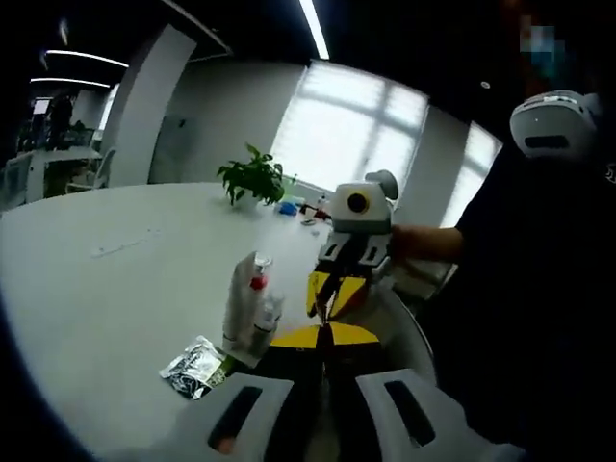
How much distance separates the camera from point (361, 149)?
7.696ft

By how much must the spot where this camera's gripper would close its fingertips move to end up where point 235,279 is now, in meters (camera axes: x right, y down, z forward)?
(-0.096, 0.011, 0.118)

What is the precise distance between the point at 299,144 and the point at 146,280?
245.8cm

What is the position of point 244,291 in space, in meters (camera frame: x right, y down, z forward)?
(-0.096, 0.085, 0.271)

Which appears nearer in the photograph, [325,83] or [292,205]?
[292,205]

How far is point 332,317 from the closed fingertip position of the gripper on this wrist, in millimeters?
46

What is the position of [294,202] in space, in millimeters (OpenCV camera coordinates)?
(-150, -232, 1650)

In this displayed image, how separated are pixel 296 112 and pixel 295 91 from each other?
312 millimetres

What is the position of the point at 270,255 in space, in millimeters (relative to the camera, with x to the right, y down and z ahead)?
(-148, 87, 714)

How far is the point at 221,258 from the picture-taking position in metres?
0.572

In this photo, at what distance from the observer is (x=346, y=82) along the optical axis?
2170 mm

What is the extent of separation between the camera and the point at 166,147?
2645 millimetres

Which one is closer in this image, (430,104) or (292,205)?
(292,205)

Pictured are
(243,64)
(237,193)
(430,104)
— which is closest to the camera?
(237,193)

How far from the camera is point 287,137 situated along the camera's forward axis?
2465 millimetres

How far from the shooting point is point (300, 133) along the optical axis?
2427 mm

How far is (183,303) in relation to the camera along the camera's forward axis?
343mm

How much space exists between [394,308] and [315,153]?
7.888 feet

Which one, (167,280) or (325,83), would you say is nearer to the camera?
(167,280)

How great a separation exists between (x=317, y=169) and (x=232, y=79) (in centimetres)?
202.7

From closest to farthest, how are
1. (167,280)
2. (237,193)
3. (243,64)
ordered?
(167,280), (237,193), (243,64)

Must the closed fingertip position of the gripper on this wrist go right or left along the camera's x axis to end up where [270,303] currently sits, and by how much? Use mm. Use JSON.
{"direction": "left", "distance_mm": 60}

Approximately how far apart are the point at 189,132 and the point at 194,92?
747mm

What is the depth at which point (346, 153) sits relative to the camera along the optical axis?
2.392m

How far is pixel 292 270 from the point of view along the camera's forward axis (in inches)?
26.08

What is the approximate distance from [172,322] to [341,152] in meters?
2.483

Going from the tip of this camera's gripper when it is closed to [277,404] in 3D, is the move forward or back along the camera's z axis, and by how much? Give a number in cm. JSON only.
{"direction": "back", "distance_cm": 8.1}
